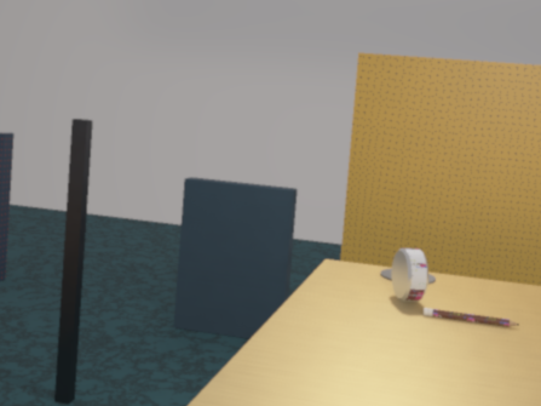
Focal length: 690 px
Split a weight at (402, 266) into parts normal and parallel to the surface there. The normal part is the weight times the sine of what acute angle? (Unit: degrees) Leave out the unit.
1
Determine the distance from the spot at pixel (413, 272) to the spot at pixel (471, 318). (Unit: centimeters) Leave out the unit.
11.3
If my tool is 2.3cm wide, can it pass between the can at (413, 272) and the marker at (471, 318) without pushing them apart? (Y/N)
Y
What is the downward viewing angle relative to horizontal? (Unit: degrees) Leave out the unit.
8
